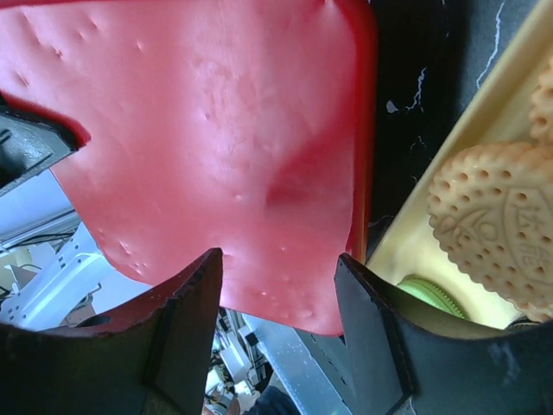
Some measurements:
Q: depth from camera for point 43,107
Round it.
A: 7 in
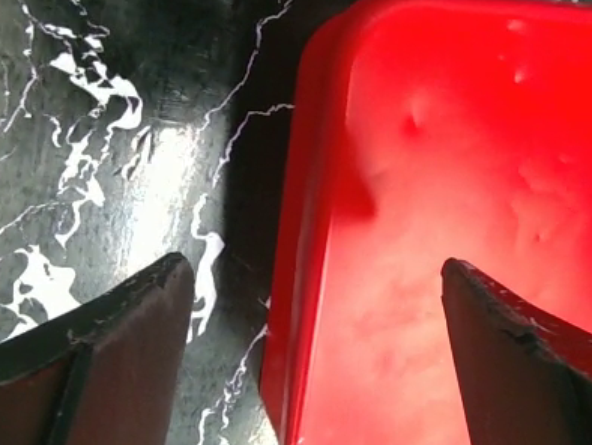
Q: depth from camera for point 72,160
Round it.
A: 7 in
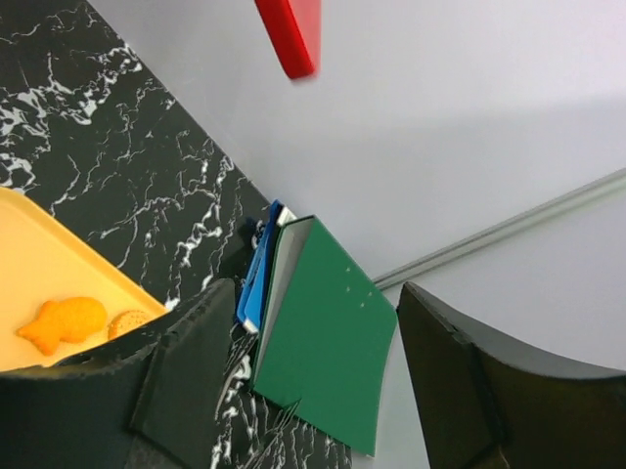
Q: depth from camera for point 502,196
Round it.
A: 29 in
